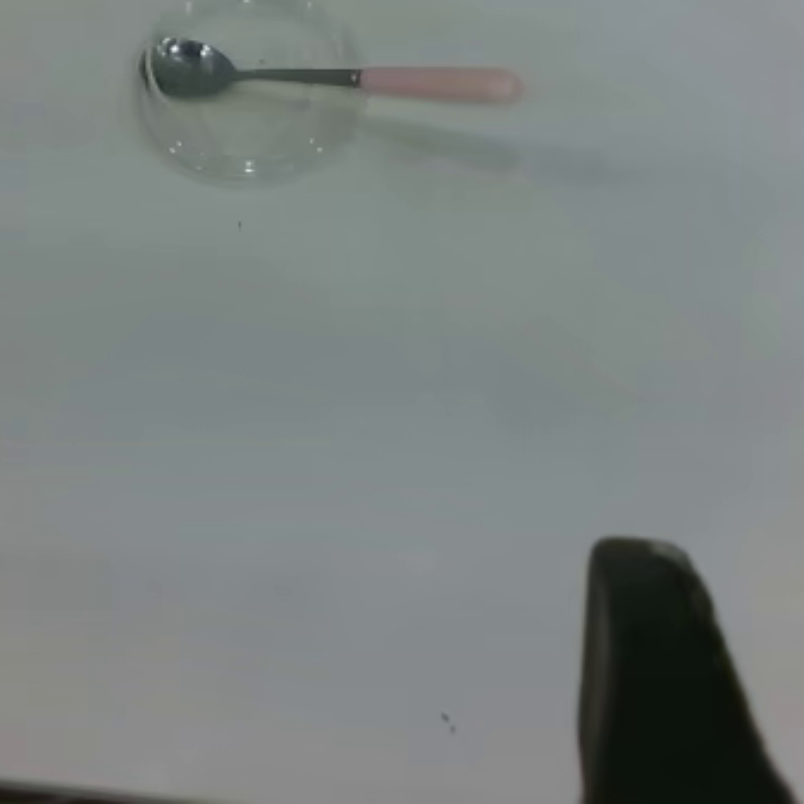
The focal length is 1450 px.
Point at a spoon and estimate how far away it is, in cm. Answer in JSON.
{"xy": [192, 70], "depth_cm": 55.5}
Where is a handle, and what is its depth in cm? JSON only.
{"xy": [461, 87], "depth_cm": 55.2}
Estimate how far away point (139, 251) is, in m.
0.52
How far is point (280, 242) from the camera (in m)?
0.52
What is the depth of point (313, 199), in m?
0.53
